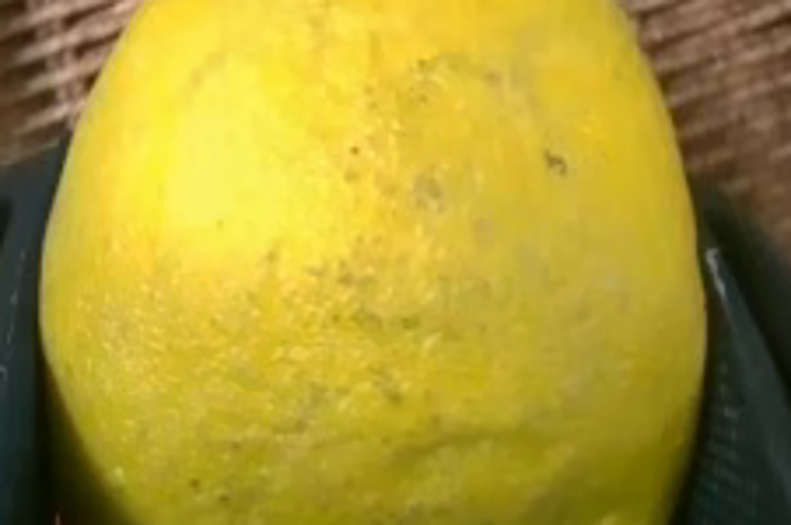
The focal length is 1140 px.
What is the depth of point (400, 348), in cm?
8.6
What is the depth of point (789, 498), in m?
0.085
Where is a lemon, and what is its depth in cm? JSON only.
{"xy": [376, 292], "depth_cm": 8.5}
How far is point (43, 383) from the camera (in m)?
0.101
